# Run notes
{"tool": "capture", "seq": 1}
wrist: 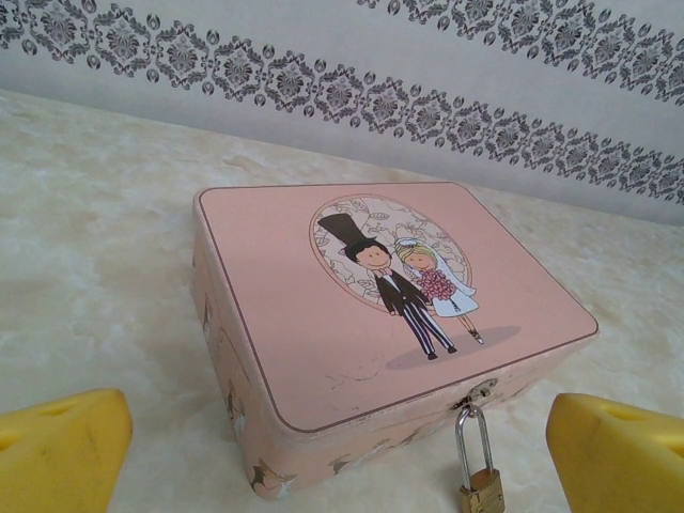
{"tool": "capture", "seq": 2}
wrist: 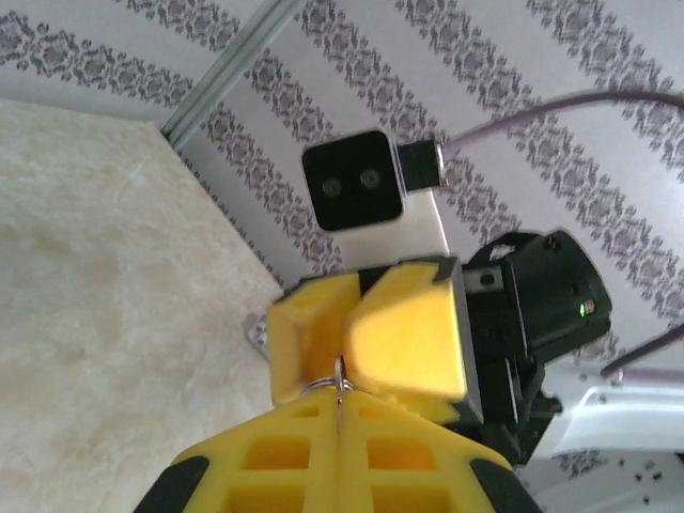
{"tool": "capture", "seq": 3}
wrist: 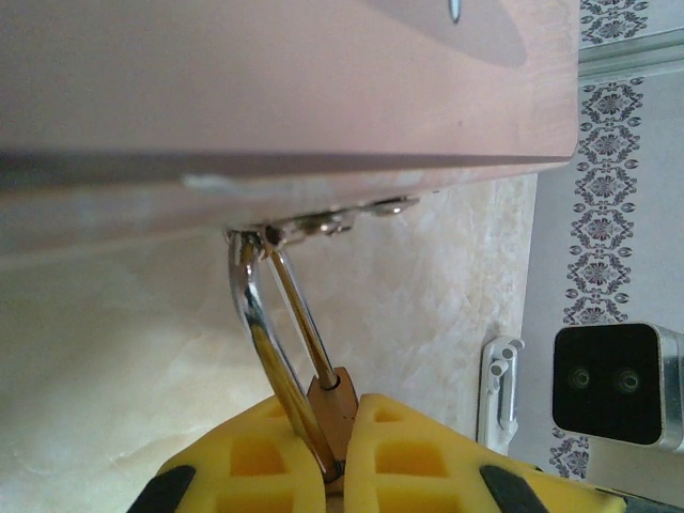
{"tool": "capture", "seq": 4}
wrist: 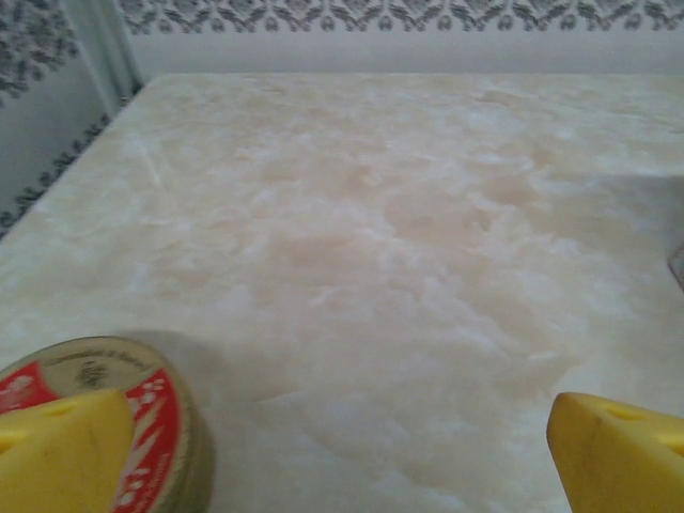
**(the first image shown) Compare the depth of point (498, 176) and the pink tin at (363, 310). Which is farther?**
Point (498, 176).

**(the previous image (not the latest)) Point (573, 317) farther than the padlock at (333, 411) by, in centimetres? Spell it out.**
Forty-seven centimetres.

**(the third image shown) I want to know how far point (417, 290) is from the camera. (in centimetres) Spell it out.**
Twenty-five centimetres.

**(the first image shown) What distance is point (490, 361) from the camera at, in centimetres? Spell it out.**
Twenty-four centimetres.

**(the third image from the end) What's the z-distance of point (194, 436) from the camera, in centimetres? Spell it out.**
Forty-two centimetres.

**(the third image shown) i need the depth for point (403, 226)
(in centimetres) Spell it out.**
Twenty-three centimetres.

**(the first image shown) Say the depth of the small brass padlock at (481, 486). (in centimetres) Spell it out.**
Twenty-five centimetres.

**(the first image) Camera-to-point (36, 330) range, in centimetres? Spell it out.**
Twenty-seven centimetres.

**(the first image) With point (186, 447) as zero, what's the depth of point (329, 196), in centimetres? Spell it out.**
Seven centimetres.

